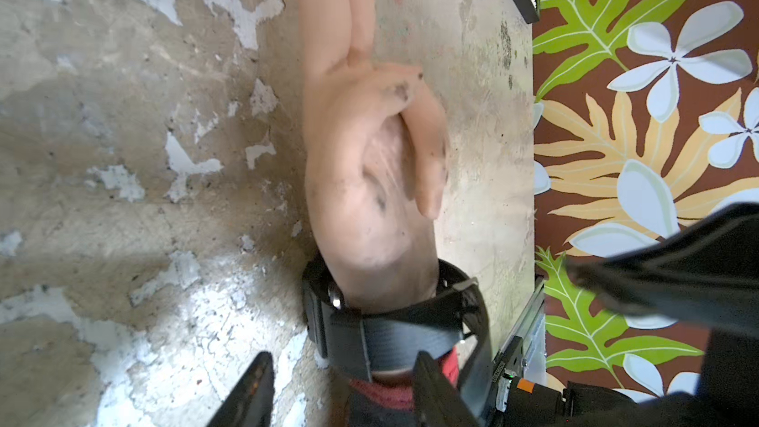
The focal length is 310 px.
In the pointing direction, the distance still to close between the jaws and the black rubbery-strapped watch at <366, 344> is 1.8 centimetres.
